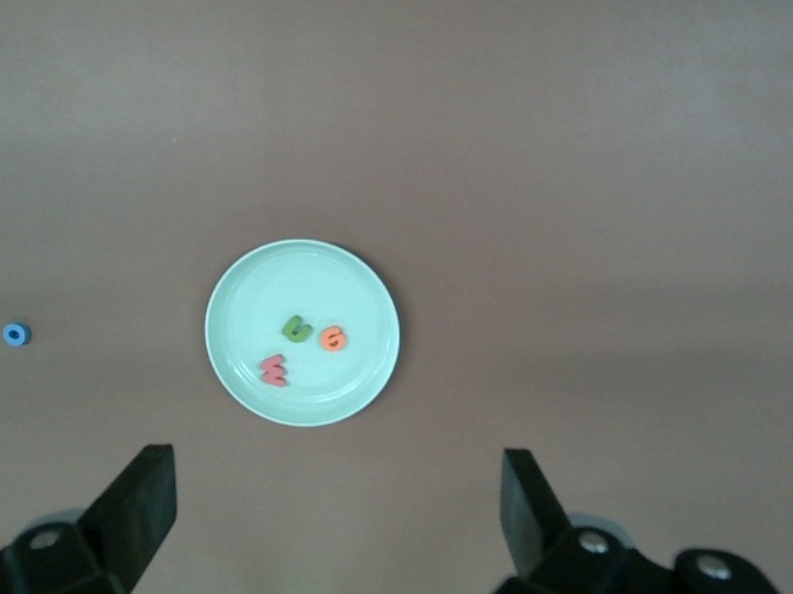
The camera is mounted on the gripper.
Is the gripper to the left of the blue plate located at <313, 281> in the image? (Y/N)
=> N.
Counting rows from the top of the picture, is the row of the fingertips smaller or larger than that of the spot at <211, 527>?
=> The row number is smaller for the fingertips.
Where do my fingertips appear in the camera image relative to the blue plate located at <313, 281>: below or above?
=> The fingertips appear below the blue plate located at <313, 281> in the camera image.
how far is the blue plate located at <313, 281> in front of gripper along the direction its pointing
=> Close to 0.414 m.
